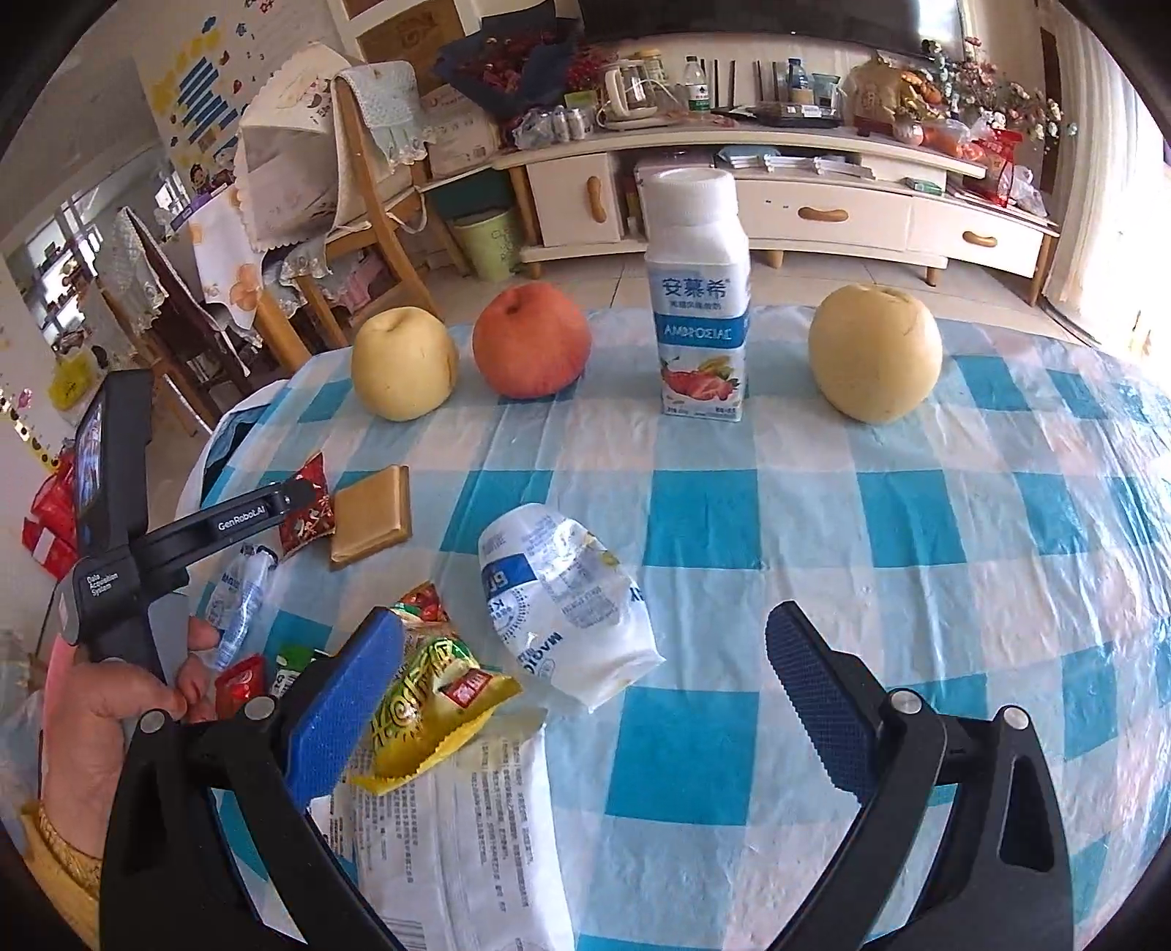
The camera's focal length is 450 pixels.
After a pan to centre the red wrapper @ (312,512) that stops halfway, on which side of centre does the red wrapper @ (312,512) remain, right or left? left
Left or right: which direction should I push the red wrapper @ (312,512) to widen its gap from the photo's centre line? left
